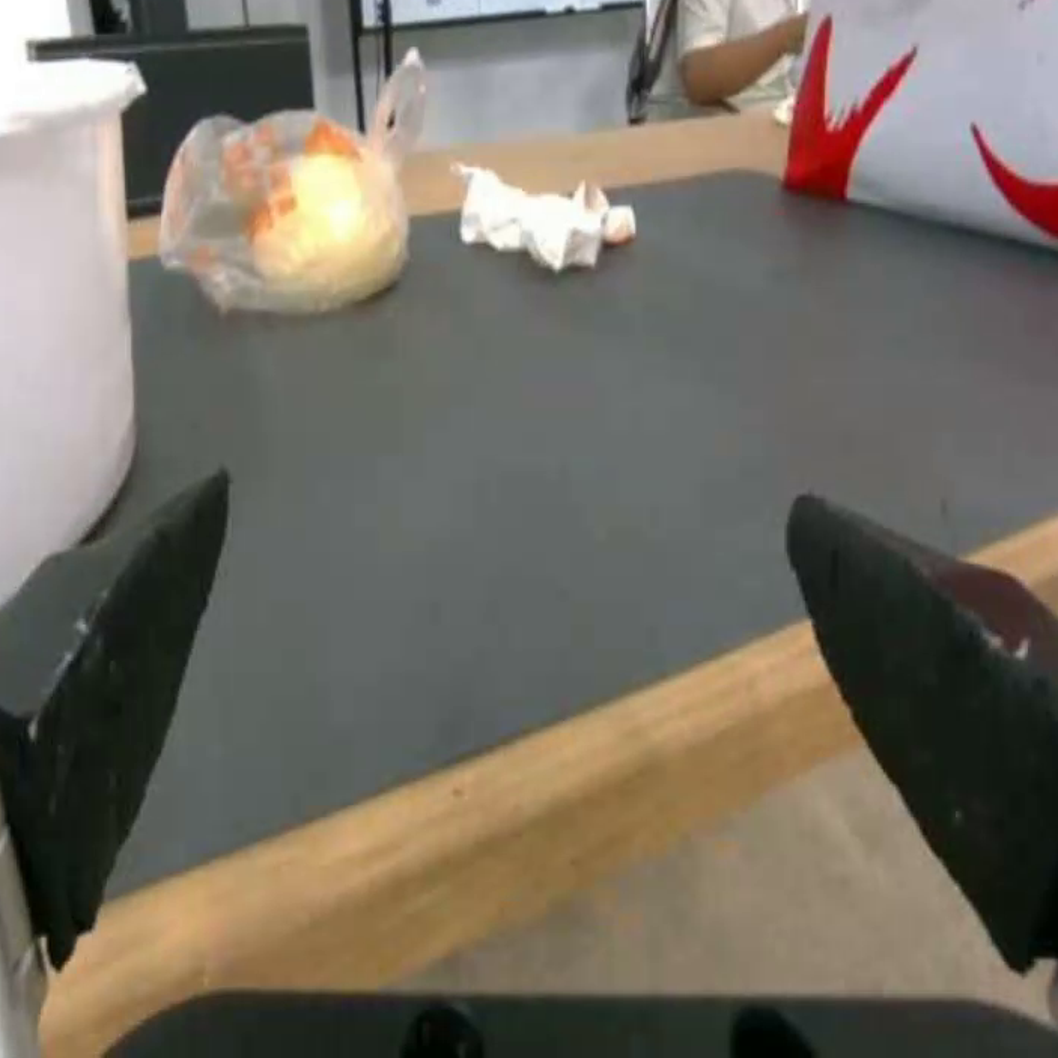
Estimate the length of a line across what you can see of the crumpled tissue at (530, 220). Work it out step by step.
Actual span ≈ 10.7 cm
Edges: (460, 210), (635, 236)
Span in pixels = sqrt((635 - 460)^2 + (236 - 210)^2) = 177 px
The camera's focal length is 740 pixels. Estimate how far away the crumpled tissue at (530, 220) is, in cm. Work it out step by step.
Depth = focal length * actual span / span in pixels = 740 * 10.7 / 177 = 44.7 cm
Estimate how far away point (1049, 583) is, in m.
0.192
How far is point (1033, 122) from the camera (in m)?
0.370
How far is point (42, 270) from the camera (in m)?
0.174
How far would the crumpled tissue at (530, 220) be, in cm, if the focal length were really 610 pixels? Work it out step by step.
Depth = focal length * actual span / span in pixels = 610 * 10.7 / 177 = 36.9 cm
